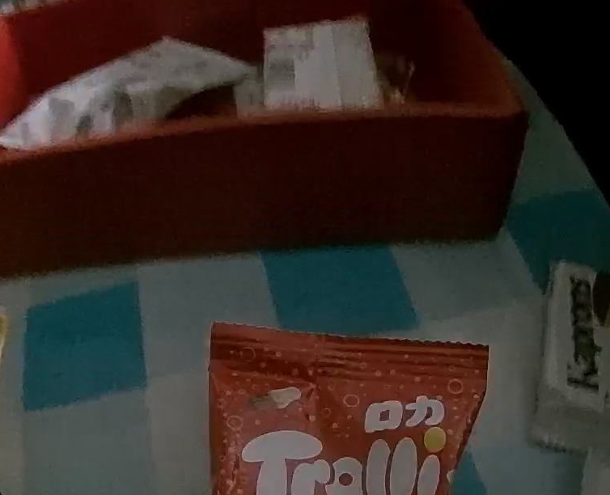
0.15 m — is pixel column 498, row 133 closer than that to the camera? no
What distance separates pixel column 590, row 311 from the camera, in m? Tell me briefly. Seen from the camera, pixel column 590, row 311 lies at a depth of 0.21 m.
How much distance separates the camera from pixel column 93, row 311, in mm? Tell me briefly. The camera sees pixel column 93, row 311 at a depth of 249 mm.
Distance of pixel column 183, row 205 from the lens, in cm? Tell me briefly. Measured from the camera, pixel column 183, row 205 is 24 cm away.
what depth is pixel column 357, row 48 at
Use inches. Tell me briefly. The camera is separated from pixel column 357, row 48 by 12 in.
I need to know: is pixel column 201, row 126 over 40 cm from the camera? no
